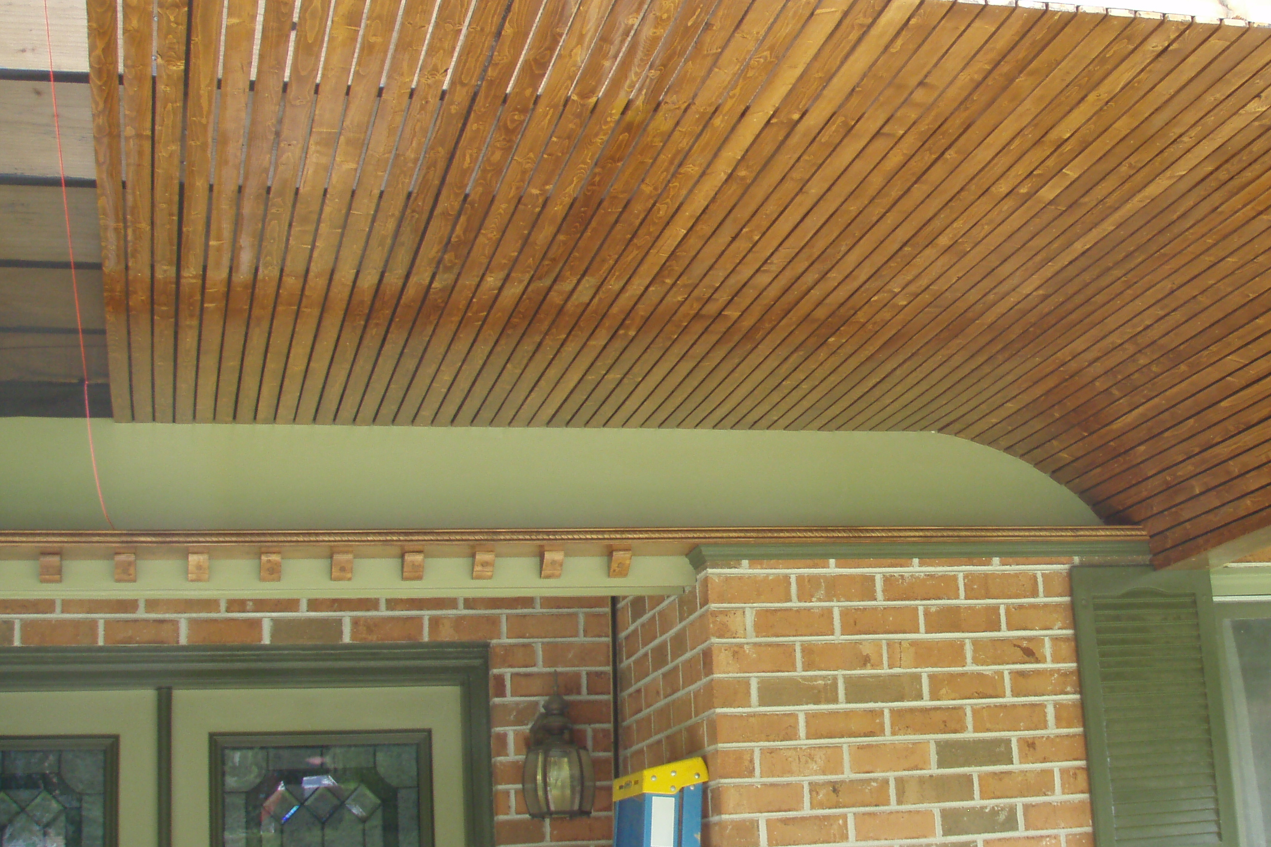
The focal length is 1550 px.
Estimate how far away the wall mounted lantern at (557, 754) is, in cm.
435.2
